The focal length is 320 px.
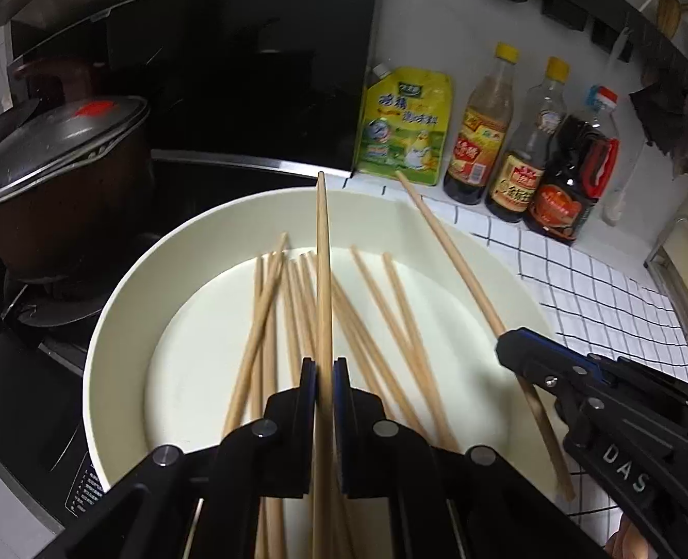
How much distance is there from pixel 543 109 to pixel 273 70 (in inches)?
14.11

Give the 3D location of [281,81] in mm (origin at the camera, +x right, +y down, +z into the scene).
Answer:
(-78, -264, 355)

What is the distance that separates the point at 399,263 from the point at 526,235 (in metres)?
0.216

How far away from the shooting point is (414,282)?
27.5 centimetres

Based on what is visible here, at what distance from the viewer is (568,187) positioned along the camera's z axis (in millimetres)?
351

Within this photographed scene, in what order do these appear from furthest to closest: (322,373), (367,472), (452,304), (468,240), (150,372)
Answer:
(452,304) → (468,240) → (150,372) → (322,373) → (367,472)

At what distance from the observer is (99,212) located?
178 mm

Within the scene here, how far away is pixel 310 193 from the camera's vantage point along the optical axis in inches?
10.04

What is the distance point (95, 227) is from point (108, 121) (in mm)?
80

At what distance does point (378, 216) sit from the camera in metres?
0.268

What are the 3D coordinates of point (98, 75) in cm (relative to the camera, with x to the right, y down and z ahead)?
(-23.0, -20.1, 18.5)

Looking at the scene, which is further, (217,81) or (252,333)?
(217,81)

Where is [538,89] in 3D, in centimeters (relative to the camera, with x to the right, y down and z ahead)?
(26.2, -25.1, 30.5)

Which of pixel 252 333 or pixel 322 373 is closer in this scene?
pixel 322 373

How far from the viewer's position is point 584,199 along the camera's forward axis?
344mm

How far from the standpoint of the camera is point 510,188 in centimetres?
39.8

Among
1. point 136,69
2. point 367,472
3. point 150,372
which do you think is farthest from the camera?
point 136,69

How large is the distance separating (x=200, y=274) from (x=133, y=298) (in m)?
0.067

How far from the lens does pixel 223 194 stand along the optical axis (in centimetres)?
39.3

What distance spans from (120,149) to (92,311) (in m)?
0.124

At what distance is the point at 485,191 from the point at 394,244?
281mm

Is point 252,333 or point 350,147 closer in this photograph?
point 252,333

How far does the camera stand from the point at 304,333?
220 millimetres
